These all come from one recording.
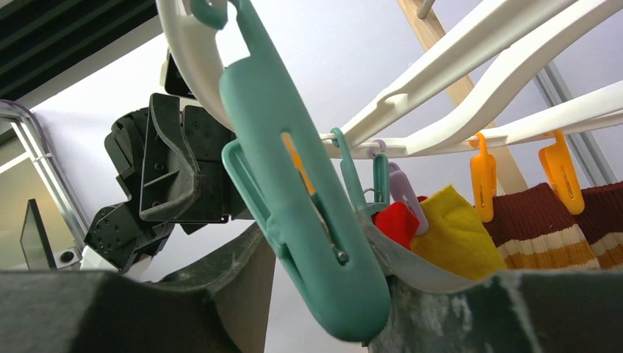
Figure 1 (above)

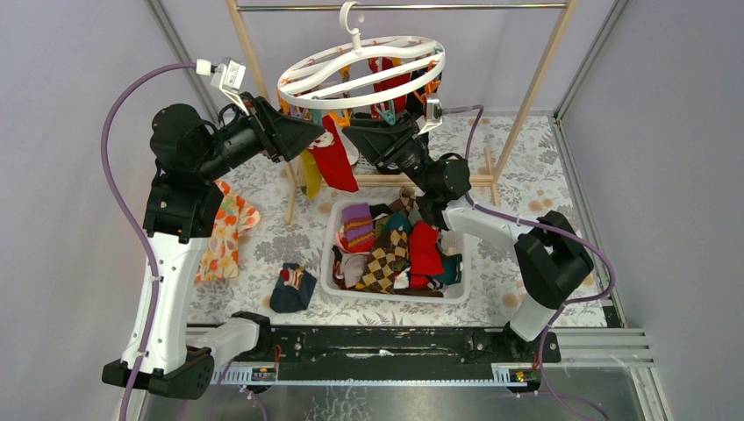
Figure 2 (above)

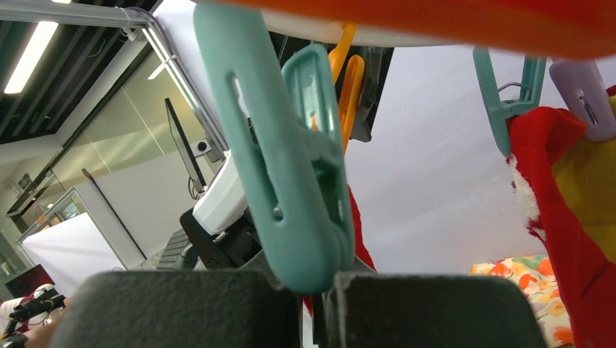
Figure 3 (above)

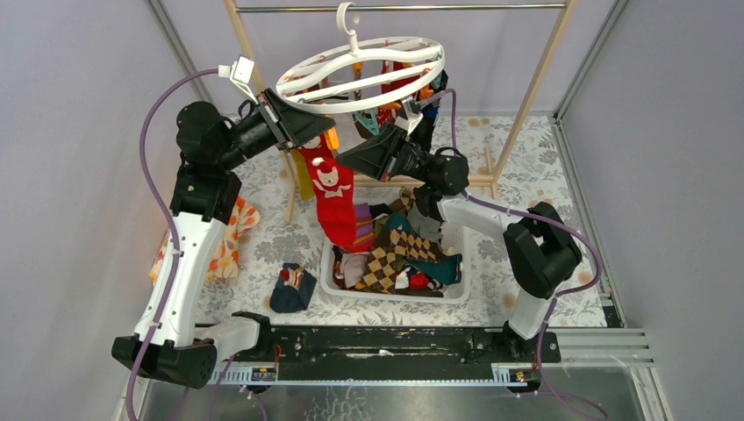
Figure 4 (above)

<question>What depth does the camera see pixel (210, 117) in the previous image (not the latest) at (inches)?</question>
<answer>~32.2 inches</answer>
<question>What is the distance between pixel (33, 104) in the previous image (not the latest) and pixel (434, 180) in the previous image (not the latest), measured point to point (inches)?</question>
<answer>~152.1 inches</answer>
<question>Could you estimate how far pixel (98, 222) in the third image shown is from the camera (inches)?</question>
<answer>~79.8 inches</answer>
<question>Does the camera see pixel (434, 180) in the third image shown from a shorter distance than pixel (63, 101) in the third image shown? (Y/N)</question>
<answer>Y</answer>
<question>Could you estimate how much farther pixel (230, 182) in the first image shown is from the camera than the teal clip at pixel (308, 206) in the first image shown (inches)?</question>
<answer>~7.6 inches</answer>
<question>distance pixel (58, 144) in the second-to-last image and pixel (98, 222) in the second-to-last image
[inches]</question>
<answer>~97.8 inches</answer>
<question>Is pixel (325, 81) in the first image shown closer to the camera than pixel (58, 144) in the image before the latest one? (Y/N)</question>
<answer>Y</answer>
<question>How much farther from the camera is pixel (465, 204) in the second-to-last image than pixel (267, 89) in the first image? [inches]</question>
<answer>21.6 inches</answer>
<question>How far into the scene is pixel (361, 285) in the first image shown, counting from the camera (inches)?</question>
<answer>~2.8 inches</answer>
